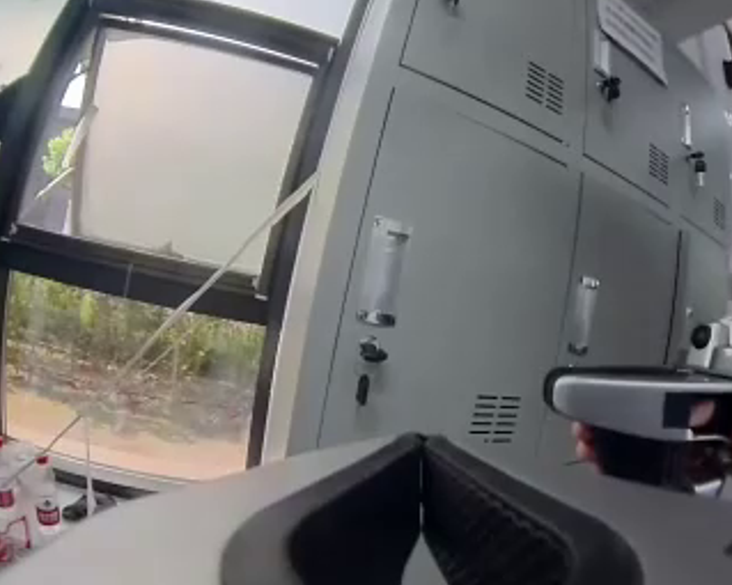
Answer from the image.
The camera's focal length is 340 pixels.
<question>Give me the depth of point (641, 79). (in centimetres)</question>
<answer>45.2 centimetres</answer>
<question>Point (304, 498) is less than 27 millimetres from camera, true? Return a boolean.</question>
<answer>false</answer>
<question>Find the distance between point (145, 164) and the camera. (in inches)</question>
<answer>39.9 inches</answer>
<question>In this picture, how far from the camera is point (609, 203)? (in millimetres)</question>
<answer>429 millimetres</answer>
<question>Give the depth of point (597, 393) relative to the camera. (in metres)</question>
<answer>0.159 metres</answer>
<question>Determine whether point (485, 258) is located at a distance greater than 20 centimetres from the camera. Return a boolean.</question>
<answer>true</answer>
